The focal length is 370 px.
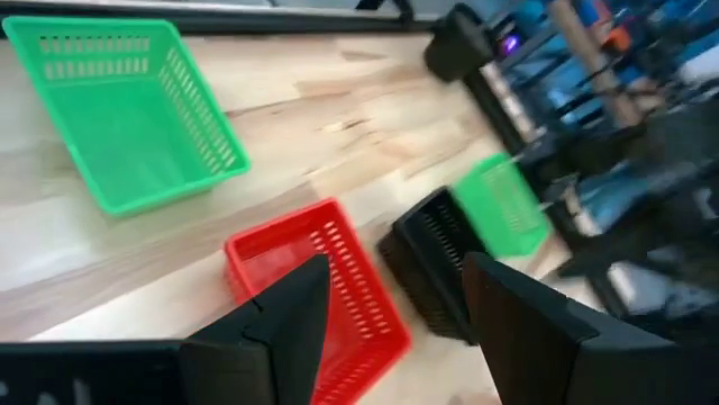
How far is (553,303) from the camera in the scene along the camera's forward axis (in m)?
0.071

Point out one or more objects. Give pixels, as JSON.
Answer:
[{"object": "black basket", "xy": [433, 264]}]

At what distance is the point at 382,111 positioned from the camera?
0.548 meters

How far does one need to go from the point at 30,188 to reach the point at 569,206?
0.832 m

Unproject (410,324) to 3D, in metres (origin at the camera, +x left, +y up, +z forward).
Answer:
(-0.055, -0.136, 0.419)

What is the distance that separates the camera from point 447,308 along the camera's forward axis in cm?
38.3

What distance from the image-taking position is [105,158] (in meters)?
0.296

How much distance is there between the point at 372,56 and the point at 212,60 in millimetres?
275

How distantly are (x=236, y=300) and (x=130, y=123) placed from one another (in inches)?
7.18

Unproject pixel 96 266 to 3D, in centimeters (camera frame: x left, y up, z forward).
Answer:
(19.6, -4.4, 26.5)

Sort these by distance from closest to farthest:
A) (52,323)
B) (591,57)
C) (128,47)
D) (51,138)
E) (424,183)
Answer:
1. (52,323)
2. (51,138)
3. (128,47)
4. (424,183)
5. (591,57)

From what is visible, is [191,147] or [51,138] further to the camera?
[191,147]

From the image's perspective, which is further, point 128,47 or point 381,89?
point 381,89

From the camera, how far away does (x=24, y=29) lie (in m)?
0.253

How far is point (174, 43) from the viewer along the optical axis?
31.7 cm

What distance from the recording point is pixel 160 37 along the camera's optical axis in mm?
318

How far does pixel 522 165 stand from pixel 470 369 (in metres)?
0.445

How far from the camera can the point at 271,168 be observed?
39.1 cm
